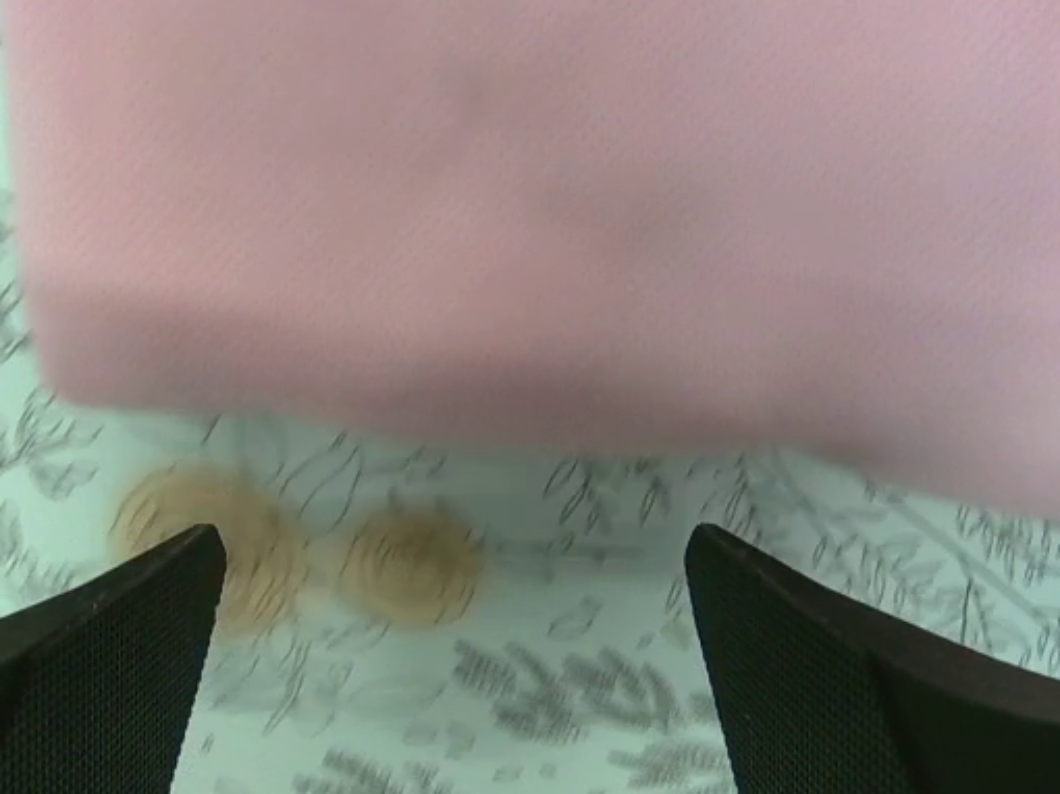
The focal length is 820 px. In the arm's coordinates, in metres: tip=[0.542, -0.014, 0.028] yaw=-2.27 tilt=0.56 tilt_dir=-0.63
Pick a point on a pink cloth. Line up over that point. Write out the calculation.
Pink cloth: at (647, 190)
Where the gripper would land: (455, 521)
Gap right in the picture ≈ 0.032 m
Gap up in the picture ≈ 0.062 m
Picture right, in the arm's axes = (cos(yaw), sin(yaw)) = (cos(-2.27), sin(-2.27)) = (-0.644, -0.765)
Picture up, in the arm's axes = (-sin(yaw), cos(yaw)) = (0.765, -0.644)
Move = gap right * picture right + gap up * picture up = 0.032 * (-0.644, -0.765) + 0.062 * (0.765, -0.644) = (0.027, -0.064) m
New position = tip + move = (0.542, -0.014) + (0.027, -0.064) = (0.569, -0.078) m
Distance to move = sqrt(0.027^2 + (-0.064)^2) = 0.069 m
Lined up before the move (within 0.02 m)? 0.069 >= 0.02, so no
